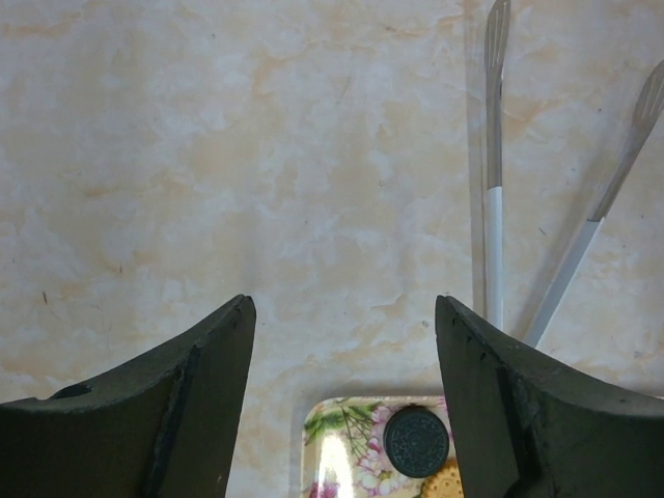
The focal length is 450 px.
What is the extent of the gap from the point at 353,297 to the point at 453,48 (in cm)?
21.2

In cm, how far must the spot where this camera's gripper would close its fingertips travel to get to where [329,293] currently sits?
18.1

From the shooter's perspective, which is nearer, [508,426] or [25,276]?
[508,426]

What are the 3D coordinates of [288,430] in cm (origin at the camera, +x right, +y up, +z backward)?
(-3.1, -12.9, -32.0)

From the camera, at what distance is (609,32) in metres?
0.358

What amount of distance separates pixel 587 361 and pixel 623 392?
30.1 centimetres

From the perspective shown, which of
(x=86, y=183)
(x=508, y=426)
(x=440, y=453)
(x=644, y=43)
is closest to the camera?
(x=508, y=426)

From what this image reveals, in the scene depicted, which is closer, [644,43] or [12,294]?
[12,294]

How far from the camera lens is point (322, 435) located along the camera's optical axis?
318 mm

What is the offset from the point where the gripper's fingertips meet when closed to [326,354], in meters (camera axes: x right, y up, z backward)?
(-0.008, -0.057, -0.177)

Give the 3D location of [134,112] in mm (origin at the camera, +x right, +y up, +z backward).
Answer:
(-148, 102, -337)

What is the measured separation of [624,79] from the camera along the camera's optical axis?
1.164 ft

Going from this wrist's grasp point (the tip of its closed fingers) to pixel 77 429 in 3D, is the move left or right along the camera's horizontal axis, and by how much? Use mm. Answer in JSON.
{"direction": "left", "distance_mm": 33}

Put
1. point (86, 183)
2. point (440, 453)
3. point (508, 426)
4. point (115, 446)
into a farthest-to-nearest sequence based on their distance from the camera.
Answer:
point (86, 183) → point (440, 453) → point (508, 426) → point (115, 446)

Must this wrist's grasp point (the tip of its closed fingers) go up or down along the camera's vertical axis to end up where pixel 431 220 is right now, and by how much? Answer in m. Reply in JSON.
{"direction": "up", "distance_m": 0.041}

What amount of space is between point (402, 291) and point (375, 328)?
0.034m

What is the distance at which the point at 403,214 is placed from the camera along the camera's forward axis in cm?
33.7

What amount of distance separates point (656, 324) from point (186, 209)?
369 mm

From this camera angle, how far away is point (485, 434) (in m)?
0.096

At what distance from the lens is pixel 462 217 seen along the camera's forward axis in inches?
13.31

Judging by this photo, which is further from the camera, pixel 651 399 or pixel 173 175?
pixel 173 175

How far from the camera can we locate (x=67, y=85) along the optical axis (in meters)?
0.337

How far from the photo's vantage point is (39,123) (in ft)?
1.096

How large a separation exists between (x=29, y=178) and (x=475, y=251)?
13.13 inches

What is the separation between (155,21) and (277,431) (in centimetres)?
32.0

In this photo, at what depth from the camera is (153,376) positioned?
82mm

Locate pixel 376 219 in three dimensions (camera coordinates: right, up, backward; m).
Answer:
(0.033, 0.022, -0.336)
